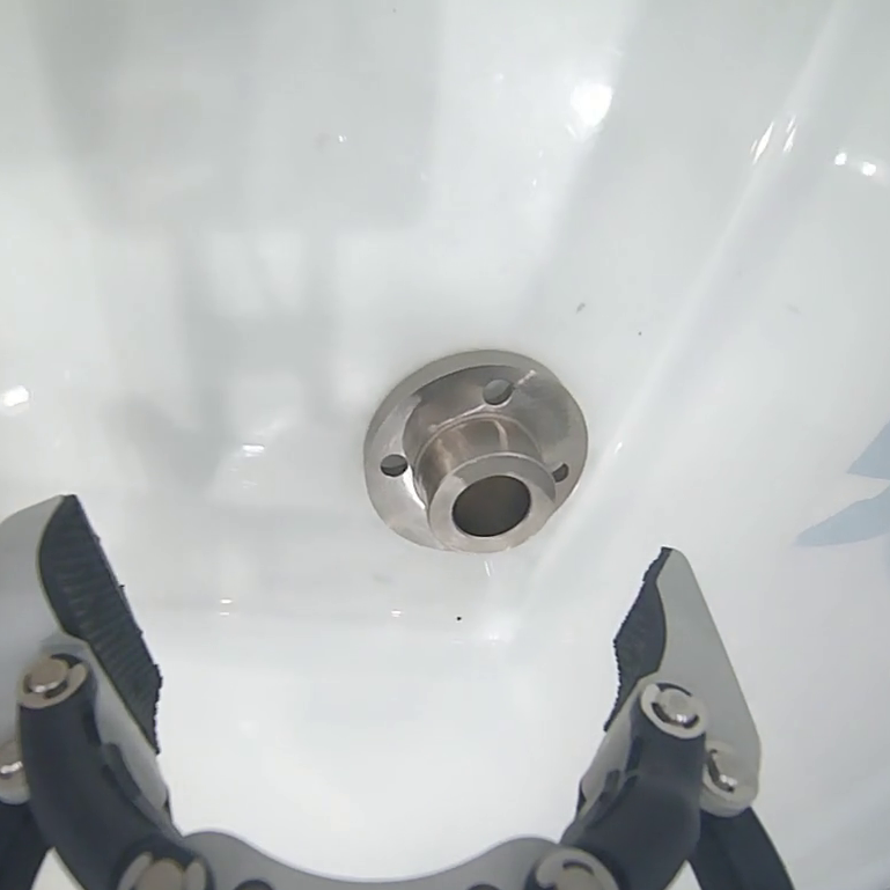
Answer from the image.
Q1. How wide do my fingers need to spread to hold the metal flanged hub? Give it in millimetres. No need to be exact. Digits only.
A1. 58

